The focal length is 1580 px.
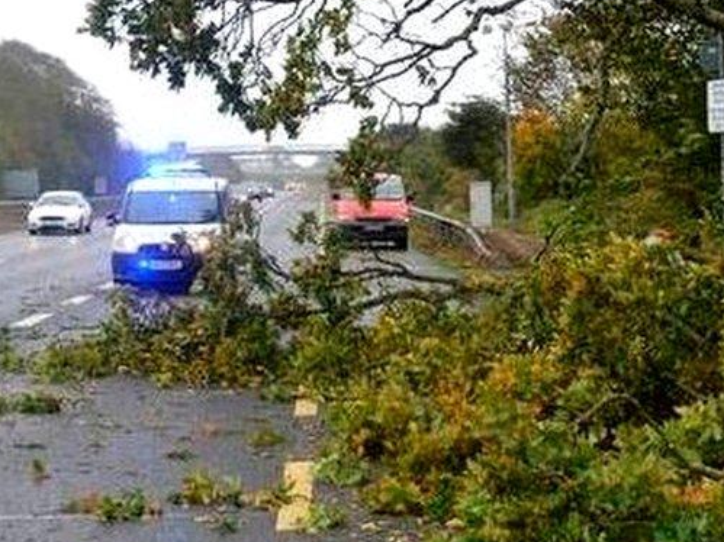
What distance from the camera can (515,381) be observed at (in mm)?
7362

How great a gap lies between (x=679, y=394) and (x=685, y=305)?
48 centimetres

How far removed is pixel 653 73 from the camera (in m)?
19.2

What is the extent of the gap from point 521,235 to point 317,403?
85.0 feet

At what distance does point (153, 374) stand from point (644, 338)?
620cm

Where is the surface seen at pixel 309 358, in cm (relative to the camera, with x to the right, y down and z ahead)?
(-39, 65, 1166)

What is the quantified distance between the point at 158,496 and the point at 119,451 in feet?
5.03

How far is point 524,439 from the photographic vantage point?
5.85 meters

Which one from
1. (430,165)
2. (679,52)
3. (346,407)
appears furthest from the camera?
(430,165)

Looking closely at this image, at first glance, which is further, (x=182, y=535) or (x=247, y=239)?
(x=247, y=239)

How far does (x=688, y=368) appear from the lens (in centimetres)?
811

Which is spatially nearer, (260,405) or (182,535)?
(182,535)

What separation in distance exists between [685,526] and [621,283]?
2.38 meters

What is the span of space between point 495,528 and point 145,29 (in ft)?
35.9

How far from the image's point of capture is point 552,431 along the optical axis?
19.5 ft

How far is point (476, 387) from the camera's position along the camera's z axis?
343 inches

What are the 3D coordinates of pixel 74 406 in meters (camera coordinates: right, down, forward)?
(-2.11, 1.00, 11.63)

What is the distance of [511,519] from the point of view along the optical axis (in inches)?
225

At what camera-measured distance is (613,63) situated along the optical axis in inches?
714

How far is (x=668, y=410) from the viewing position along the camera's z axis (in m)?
8.27

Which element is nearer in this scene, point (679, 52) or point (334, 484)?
point (334, 484)

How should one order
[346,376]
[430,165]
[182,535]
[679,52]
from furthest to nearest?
[430,165] > [679,52] > [346,376] > [182,535]

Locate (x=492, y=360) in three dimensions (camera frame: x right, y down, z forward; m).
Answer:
(0.80, 0.55, 9.65)
